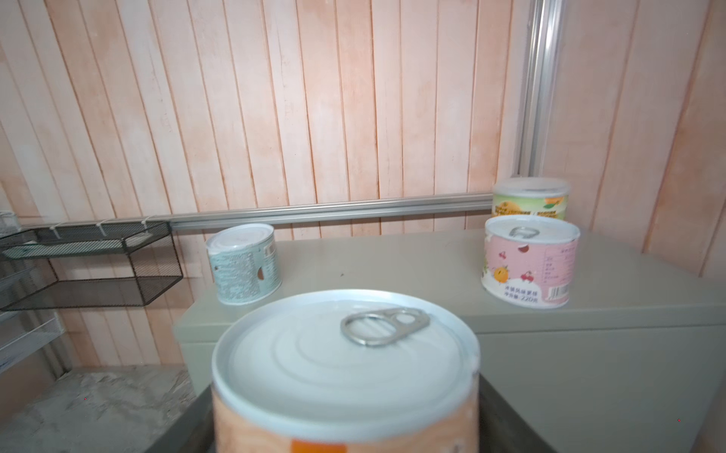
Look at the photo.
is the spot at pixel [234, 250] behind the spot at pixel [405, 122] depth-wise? No
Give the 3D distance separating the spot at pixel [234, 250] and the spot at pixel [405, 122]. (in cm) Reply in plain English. Straight-line distance, the spot at pixel [234, 250] to the spot at pixel [405, 122]: 40.8 cm.
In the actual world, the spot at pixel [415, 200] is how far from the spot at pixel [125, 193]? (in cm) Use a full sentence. The spot at pixel [125, 193] lies at a distance from the spot at pixel [415, 200] of about 65.5 cm.
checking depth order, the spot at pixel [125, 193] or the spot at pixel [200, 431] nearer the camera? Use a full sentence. Checking the spot at pixel [125, 193] against the spot at pixel [200, 431], the one with less depth is the spot at pixel [200, 431].
